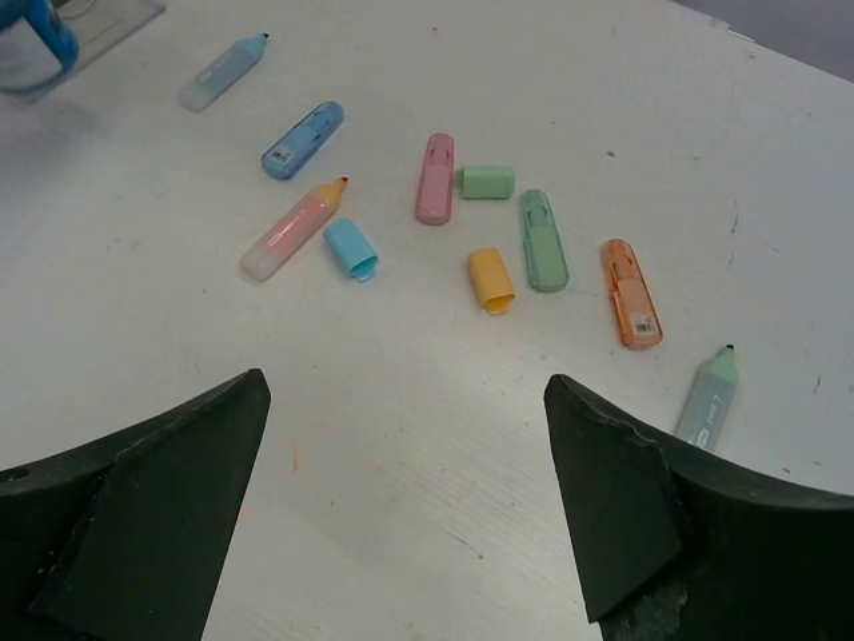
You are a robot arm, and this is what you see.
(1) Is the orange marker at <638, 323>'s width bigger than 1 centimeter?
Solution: yes
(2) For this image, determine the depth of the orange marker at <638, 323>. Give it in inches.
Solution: 13.7 inches, roughly.
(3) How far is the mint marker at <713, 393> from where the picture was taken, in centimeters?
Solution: Its depth is about 33.2 centimeters.
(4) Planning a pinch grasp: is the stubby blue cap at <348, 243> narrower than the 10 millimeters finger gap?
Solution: no
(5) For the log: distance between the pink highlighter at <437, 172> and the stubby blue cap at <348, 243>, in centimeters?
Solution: Somewhere around 9.3 centimeters.
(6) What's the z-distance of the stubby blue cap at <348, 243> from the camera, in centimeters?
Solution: Close to 36.1 centimeters.
